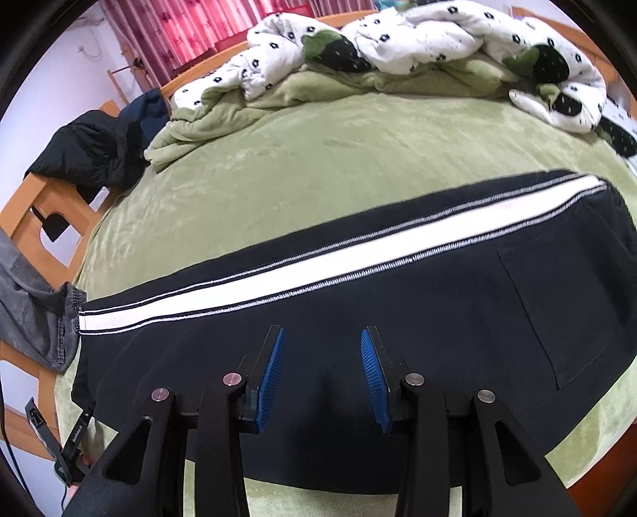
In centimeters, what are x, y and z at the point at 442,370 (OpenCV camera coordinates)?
(9.3, 7.7, 16.3)

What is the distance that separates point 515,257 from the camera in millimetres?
184

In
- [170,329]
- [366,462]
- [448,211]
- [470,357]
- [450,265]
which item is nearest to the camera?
[366,462]

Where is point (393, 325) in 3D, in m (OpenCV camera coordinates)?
(0.058, 0.045, 0.194)

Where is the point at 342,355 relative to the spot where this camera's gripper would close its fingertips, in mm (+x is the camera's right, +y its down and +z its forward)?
(15, 32, 63)

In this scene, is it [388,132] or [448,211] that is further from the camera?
[388,132]

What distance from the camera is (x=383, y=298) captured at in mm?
210

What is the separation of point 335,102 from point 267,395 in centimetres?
65.4

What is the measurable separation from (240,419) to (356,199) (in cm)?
28.6

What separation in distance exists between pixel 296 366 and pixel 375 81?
64.9 centimetres

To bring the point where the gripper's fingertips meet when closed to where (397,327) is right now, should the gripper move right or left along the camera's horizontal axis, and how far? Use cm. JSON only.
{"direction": "right", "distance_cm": 6.0}

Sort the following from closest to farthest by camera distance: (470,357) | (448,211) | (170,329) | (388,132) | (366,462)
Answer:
(366,462)
(470,357)
(448,211)
(170,329)
(388,132)

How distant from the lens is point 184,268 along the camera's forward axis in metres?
0.313

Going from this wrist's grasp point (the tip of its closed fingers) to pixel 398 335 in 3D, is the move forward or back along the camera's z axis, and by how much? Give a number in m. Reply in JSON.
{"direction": "forward", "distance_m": 0.059}

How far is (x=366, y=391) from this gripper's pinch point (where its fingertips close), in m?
0.078

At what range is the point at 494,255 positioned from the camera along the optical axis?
0.632ft

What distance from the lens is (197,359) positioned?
0.721 feet

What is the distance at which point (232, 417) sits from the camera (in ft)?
0.201

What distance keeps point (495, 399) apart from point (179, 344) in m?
0.286

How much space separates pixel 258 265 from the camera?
27.1 cm

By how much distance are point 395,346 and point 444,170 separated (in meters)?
0.261

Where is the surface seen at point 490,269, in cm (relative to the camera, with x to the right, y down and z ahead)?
(15.4, -0.1, 18.8)

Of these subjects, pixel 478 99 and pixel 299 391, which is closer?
pixel 299 391

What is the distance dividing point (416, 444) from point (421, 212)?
228 millimetres

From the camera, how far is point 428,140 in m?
0.346

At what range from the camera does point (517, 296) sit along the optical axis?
6.68 inches

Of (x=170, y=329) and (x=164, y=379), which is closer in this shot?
(x=164, y=379)
